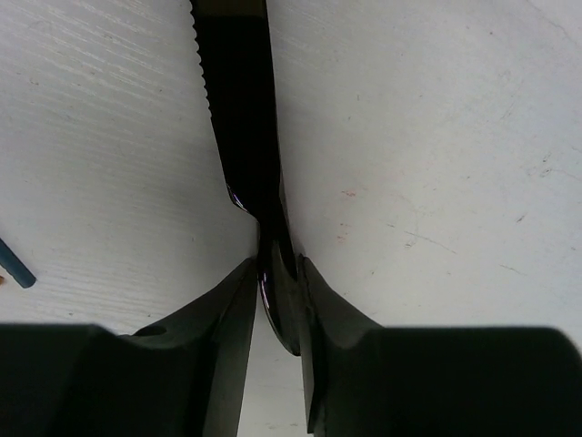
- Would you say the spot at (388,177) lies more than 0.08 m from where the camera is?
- yep
